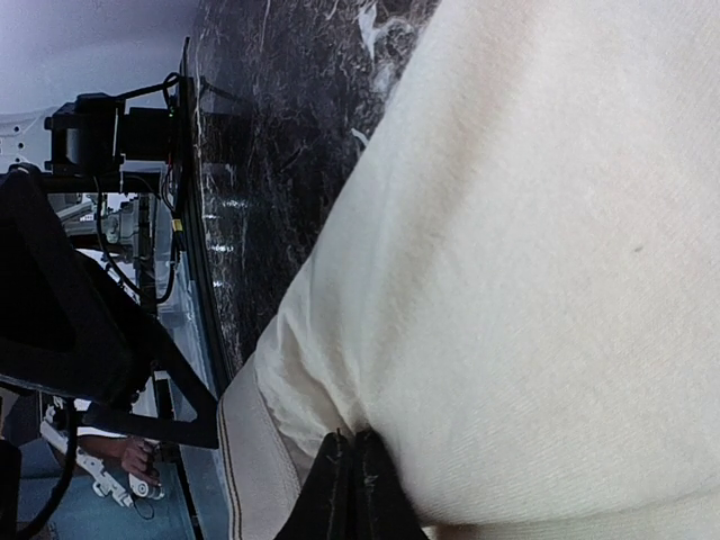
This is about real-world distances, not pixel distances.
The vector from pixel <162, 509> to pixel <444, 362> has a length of 982 millimeters.
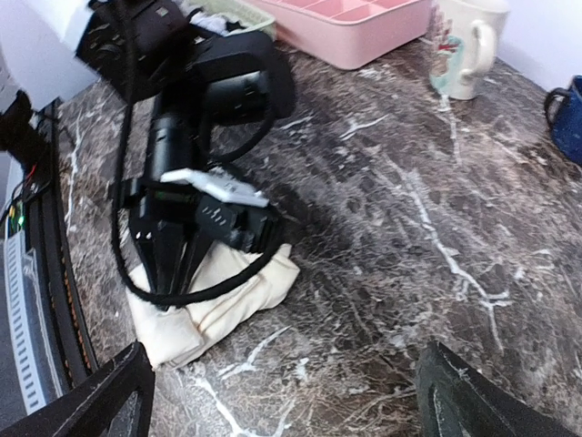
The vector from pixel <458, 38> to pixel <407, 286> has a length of 281 millimeters.
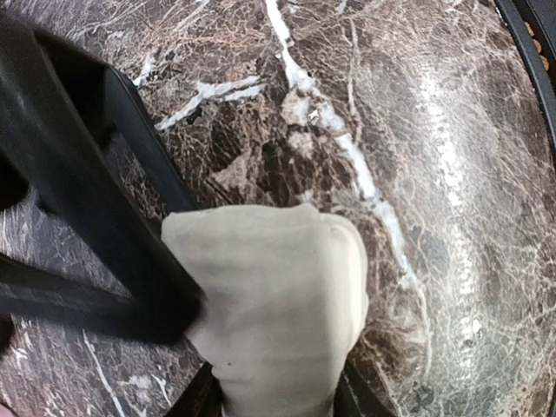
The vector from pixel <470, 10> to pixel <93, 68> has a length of 149 millimeters.
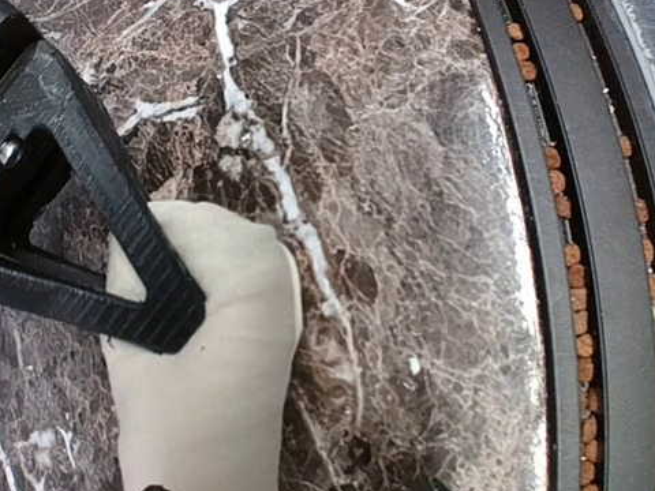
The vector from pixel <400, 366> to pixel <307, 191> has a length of 65 millimeters.
